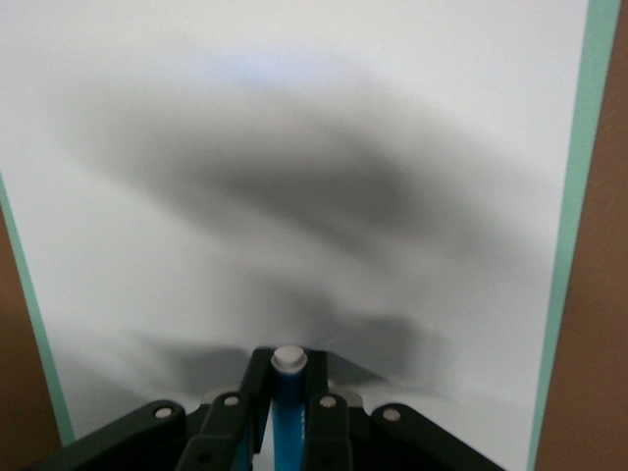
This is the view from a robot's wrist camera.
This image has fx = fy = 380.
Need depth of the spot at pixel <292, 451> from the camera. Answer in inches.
Depth: 6.1 inches.

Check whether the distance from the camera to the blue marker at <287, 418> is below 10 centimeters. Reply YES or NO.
NO.

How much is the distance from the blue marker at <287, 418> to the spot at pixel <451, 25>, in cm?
Approximately 15.5 centimeters.

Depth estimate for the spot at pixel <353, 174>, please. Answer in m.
Depth: 0.139 meters.

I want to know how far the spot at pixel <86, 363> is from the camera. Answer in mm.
168 millimeters.

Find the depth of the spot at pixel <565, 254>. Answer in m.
I'd say 0.144 meters.

